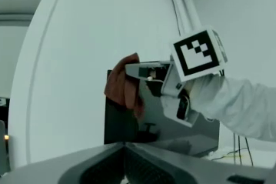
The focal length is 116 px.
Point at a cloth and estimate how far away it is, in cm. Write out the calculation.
Pixel: (122, 85)
Edges: (105, 89), (138, 86)
Apparent span = sqrt((138 - 105)**2 + (89 - 86)**2) = 33 px
Physical span ~ 8.2 cm
Distance = focal length * physical span / apparent span = 116 * 8.2 / 33 = 28.8 cm
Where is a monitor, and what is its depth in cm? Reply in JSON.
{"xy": [160, 129], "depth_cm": 41.1}
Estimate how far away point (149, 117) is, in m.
0.40
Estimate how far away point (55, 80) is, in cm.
52.7
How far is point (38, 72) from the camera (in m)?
0.50
